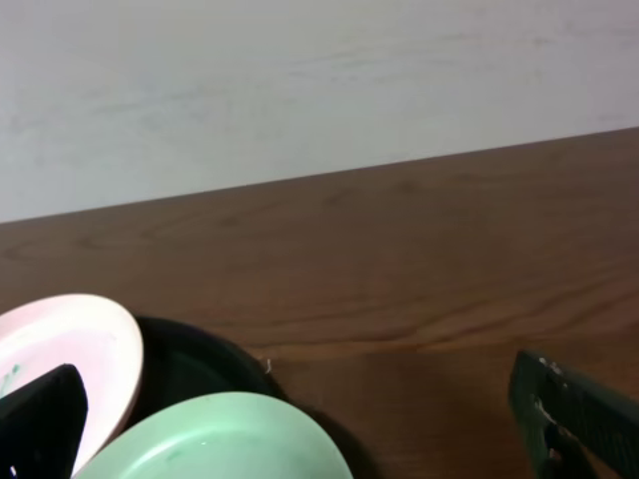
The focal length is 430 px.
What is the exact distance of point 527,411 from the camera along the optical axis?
0.08m

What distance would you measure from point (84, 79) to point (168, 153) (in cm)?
14.3

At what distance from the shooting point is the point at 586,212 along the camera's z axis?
1.409ft

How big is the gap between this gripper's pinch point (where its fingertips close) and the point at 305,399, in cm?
21.2

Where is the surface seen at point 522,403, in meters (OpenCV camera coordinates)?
(0.039, 0.032, 0.087)

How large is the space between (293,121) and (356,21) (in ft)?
0.46

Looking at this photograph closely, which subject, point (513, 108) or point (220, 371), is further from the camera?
point (513, 108)

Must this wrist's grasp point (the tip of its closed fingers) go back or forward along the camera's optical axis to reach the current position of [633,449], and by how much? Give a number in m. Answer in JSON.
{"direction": "back", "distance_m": 0.031}

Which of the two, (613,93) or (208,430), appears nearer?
(208,430)

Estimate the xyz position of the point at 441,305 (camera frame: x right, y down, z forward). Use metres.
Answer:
(0.096, 0.052, 0.351)

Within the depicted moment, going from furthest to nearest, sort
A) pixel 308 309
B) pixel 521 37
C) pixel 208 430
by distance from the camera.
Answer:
1. pixel 521 37
2. pixel 308 309
3. pixel 208 430

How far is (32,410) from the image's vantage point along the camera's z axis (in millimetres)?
76

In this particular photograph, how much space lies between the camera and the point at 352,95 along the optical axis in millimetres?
551

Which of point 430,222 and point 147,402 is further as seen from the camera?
point 430,222

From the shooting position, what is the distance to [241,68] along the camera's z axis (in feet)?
1.76

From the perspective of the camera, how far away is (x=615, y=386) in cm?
27.2

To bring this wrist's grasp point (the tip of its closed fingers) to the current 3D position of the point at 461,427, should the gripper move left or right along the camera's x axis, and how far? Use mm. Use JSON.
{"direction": "right", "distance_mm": 91}

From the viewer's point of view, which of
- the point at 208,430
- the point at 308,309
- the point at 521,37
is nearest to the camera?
the point at 208,430

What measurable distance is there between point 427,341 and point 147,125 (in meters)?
0.47

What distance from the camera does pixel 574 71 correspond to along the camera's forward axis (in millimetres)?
538

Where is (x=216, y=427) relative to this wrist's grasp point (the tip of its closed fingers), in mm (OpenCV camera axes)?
(-54, 78, 159)

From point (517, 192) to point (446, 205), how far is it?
0.08m

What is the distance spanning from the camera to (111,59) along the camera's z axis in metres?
0.53

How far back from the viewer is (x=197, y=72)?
539 millimetres

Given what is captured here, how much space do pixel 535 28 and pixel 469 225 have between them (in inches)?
10.28

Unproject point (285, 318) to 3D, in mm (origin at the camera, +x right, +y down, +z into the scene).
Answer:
(-29, 67, 363)

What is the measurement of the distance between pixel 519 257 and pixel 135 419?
1.095 ft
